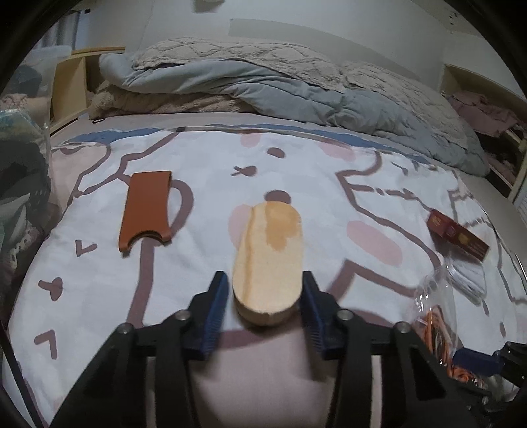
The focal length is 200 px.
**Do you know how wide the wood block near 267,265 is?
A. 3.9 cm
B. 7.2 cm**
A.

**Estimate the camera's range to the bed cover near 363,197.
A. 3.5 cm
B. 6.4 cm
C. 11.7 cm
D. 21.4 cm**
D.

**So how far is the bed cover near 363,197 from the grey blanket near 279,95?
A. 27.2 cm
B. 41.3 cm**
B.

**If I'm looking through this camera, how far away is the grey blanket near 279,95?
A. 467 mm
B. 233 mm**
A.

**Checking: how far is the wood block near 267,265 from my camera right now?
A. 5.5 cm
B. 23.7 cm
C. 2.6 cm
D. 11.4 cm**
D.

